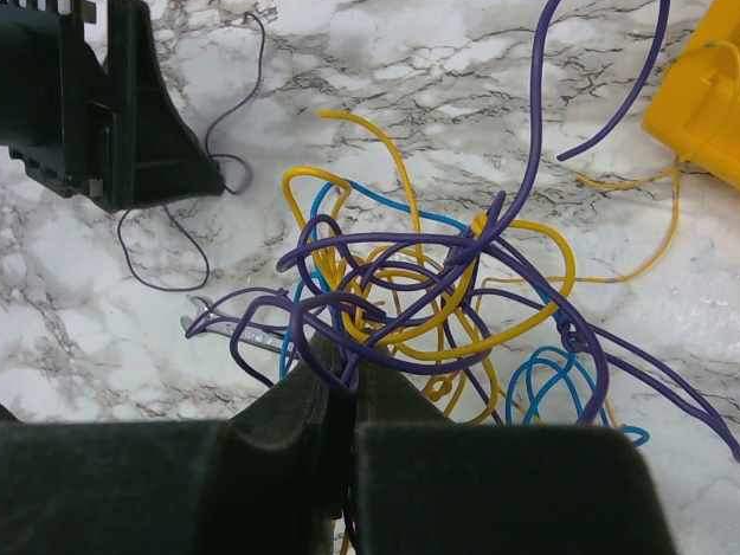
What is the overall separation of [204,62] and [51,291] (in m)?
0.228

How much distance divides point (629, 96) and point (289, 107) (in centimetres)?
19.5

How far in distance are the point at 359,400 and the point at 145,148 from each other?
22.3 centimetres

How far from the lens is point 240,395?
280 millimetres

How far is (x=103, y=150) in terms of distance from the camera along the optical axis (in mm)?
227

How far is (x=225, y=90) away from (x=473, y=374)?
0.850ft

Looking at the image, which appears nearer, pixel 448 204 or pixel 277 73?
pixel 448 204

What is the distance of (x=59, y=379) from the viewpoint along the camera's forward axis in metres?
0.362

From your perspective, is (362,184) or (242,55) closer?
(362,184)

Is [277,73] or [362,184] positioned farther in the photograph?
[277,73]

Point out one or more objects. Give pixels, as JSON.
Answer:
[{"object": "cables", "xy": [441, 288]}, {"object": "knot", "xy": [571, 334]}]

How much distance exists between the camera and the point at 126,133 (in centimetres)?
22.6

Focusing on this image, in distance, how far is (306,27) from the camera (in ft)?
0.999

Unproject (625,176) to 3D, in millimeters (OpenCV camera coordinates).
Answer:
(114, -45, 205)

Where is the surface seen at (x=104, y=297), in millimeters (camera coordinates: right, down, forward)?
(-203, 15, 353)

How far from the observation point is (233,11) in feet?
1.114

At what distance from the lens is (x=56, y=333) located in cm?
37.4

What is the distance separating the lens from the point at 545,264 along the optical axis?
21.4cm
